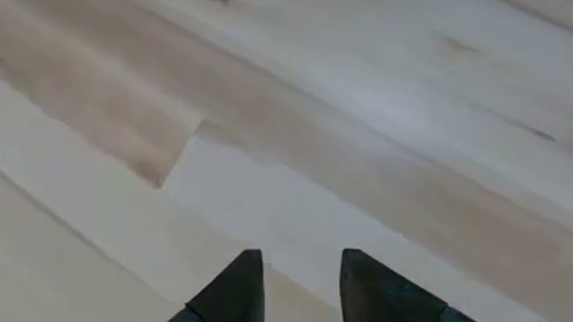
Relative to point (537, 300), how far back does point (321, 128) sit? Measure in millimeters.
34 millimeters
does point (189, 276) sit closer to the lens than point (16, 121) does
yep
Compared with point (558, 78), is point (152, 42) closer to the camera?
nope
How far off is point (100, 123) from whoever took this picture? Measure in millimeters.
248 millimeters
Could you work out the distance between point (16, 121) and point (100, 123)? Measure in millimeters.
58 millimeters
For the log: distance between point (558, 78) and point (537, 300)? Measure in millimeters.
93 millimeters
Please estimate how far point (152, 42) lies from point (321, 128). Measure in millimeters.
106 millimeters
